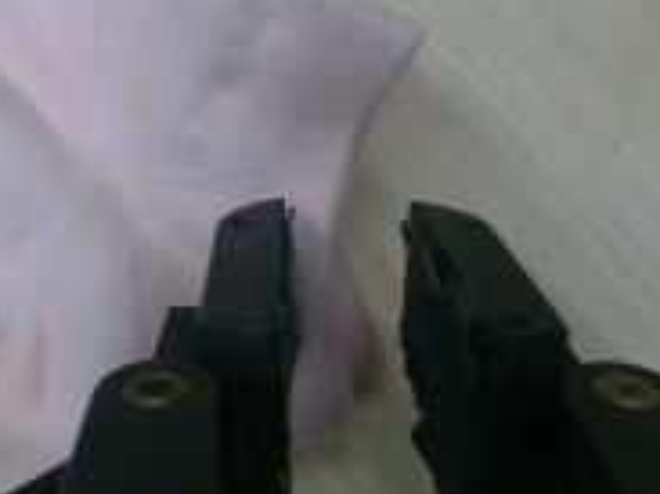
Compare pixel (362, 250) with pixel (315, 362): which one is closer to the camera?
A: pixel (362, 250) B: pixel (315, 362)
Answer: B
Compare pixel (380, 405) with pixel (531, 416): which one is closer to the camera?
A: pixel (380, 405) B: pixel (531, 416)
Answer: B
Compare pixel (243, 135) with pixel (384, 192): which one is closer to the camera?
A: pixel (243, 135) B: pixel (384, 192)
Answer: A
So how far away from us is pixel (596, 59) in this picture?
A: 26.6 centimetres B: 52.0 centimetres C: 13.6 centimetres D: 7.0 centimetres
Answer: C
